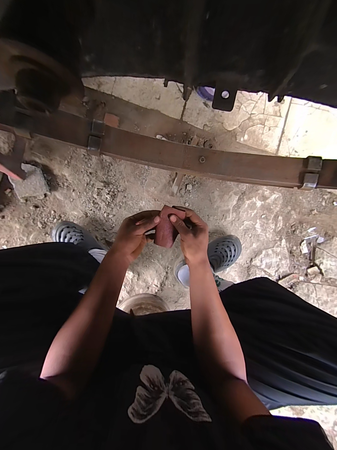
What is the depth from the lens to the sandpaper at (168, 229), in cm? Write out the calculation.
Opposite edges: (175, 208), (161, 246)
Actual size across the view ≈ 9.7 cm
Size in the image = √((175 − 161)² + (246 − 208)²) = 40 px
Focal length ≈ 180 px
Distance = focal length × actual size / size in the image = 180 × 9.7 / 40 = 43.6 cm
